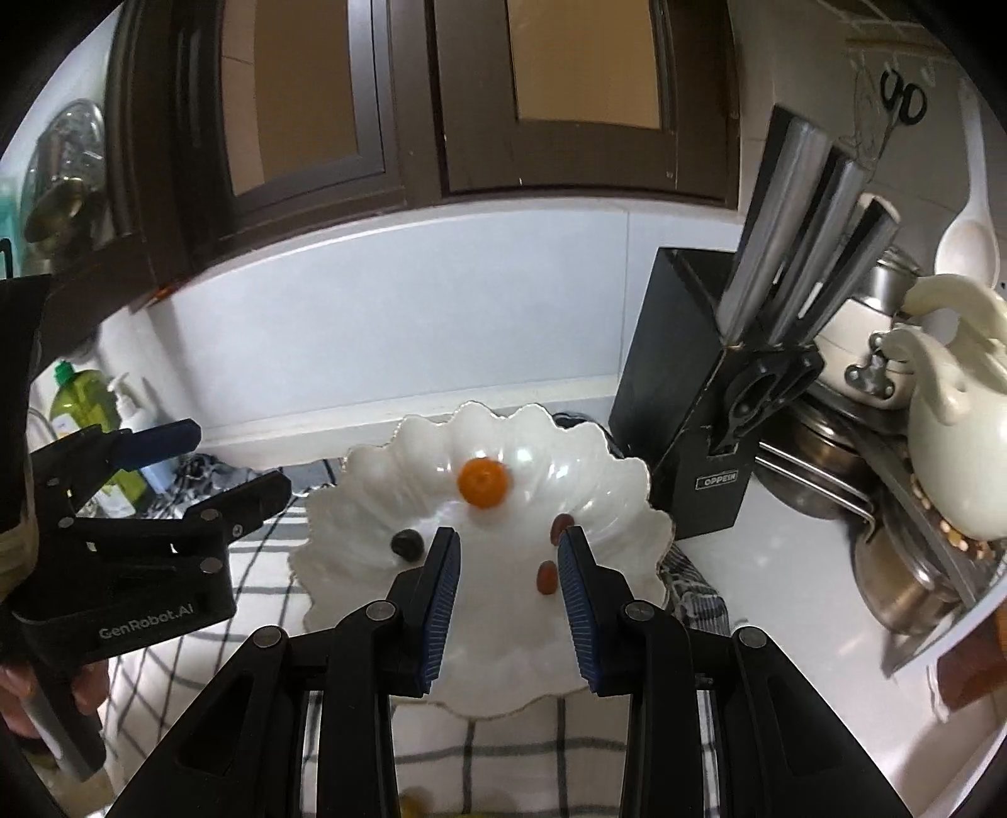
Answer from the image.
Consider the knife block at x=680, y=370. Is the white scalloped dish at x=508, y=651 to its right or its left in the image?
left
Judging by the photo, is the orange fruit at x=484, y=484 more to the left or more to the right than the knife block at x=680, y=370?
left
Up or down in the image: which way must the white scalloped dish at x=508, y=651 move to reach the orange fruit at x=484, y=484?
up
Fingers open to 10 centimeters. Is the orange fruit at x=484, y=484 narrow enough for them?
yes
